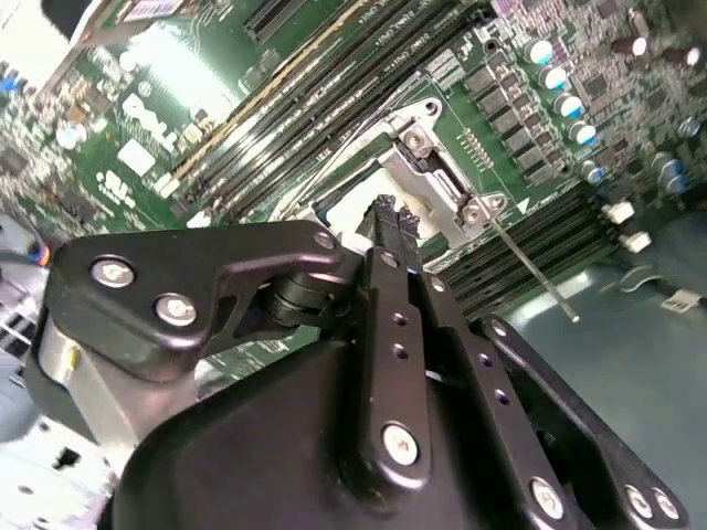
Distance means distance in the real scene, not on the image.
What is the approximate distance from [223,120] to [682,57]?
0.599ft

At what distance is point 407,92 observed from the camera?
0.592 feet

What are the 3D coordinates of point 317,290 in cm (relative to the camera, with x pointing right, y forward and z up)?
(-0.8, 10.9, -0.7)

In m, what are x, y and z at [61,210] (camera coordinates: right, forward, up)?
(-0.142, 0.213, 0.026)

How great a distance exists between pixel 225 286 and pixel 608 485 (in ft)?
0.263

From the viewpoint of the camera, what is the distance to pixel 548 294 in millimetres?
235

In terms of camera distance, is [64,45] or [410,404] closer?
[410,404]

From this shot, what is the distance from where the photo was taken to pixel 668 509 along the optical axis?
0.079 m

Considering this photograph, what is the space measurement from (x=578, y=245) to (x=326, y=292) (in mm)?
159

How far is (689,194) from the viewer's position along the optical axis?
20.4 cm

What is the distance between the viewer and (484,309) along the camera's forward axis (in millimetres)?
239

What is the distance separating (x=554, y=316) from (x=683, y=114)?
107 millimetres

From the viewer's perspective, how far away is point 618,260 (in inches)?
8.62

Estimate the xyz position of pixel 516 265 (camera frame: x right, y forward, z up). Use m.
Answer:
(0.084, 0.224, -0.001)

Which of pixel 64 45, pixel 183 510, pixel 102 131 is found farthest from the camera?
pixel 102 131

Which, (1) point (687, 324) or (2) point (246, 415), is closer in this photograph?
(2) point (246, 415)

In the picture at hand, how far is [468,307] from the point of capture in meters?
0.238

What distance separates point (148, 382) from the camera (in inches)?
2.71

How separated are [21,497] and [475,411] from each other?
0.749ft

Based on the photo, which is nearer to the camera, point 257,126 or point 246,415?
point 246,415

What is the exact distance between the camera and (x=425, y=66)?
0.175 meters

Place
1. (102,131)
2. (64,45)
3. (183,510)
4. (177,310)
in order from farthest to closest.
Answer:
(102,131), (64,45), (177,310), (183,510)

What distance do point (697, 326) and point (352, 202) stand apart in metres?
0.151
